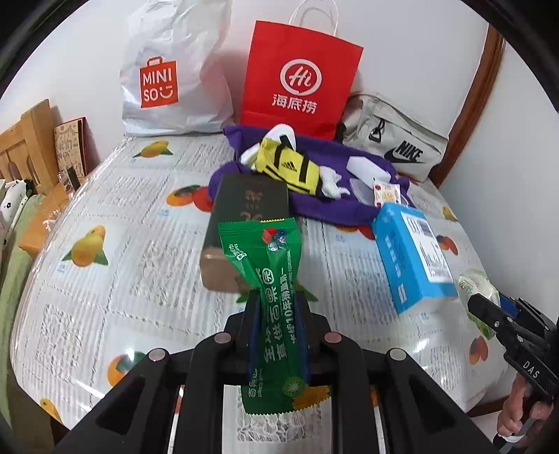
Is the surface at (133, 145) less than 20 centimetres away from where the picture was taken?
No.

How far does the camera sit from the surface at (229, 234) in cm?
Approximately 13.5 centimetres.

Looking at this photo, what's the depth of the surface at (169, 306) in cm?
Approximately 18.8 centimetres.

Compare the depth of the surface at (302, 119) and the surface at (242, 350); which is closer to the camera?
The surface at (242, 350).

